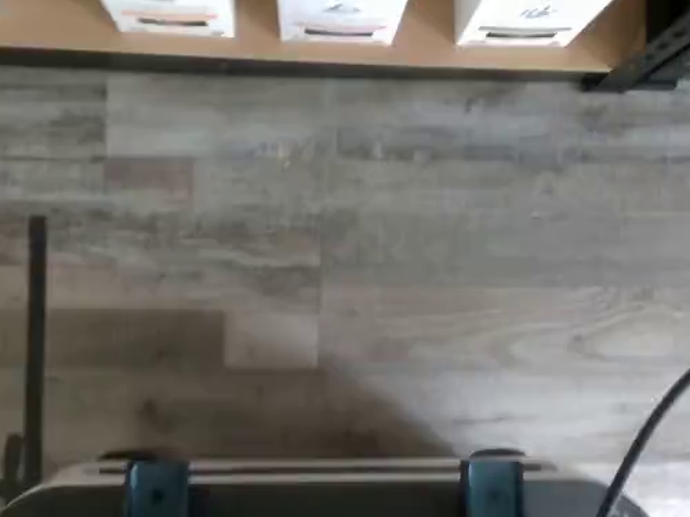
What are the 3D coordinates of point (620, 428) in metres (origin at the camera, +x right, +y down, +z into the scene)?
(0.311, 0.191, 0.953)

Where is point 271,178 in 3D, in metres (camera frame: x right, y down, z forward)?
(-0.085, -0.092, 0.948)

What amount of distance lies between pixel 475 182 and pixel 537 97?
0.12m

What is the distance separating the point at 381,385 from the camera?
941mm

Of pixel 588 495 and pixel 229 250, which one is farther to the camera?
pixel 229 250

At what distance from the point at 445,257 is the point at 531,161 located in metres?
0.15

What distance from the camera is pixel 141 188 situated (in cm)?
94.0

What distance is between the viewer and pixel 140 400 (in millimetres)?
927

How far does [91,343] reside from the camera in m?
0.93

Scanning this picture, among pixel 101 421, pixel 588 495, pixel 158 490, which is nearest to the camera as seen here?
pixel 158 490

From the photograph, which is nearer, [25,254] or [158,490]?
[158,490]

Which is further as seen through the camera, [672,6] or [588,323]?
[588,323]

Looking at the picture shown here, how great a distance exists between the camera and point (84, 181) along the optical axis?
3.075 ft

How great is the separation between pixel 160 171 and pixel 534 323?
460 millimetres

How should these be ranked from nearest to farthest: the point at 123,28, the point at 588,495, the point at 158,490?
the point at 158,490 → the point at 588,495 → the point at 123,28

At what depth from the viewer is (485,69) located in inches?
35.85

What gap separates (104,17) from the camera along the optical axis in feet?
2.89

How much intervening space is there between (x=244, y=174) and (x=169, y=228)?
0.346 ft

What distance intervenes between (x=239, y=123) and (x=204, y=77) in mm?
65

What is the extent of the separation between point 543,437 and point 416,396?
0.492 ft

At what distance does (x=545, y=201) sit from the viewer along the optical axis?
96.6 cm

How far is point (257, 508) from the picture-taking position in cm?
58.7

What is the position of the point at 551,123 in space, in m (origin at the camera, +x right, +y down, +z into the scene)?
(0.240, -0.157, 0.972)
